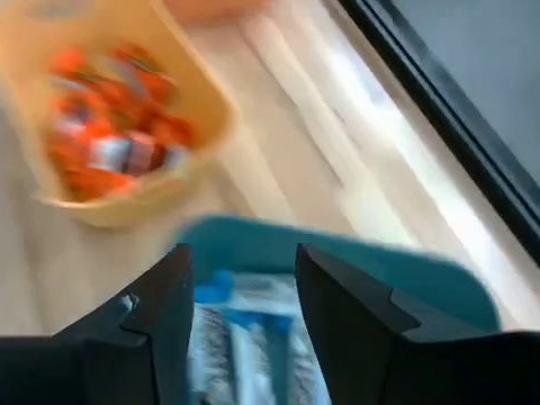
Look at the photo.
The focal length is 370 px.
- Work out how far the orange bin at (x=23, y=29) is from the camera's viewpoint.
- ~31.1 cm
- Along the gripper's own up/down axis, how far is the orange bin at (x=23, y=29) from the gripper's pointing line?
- up 8.3 cm
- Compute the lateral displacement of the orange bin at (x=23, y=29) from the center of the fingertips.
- left 17.9 cm
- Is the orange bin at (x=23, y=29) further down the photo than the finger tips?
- no
